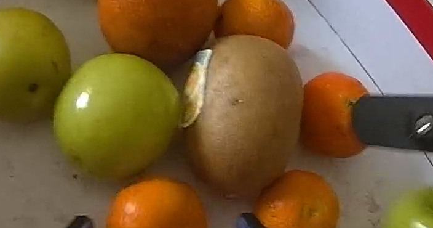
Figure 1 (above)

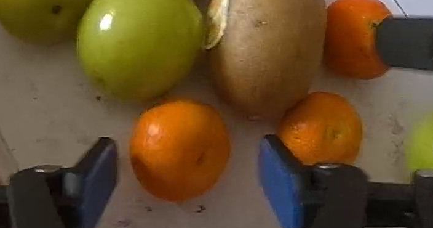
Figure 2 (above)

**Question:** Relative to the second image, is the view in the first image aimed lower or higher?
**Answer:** Higher.

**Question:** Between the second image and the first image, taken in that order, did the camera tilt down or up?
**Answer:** Up.

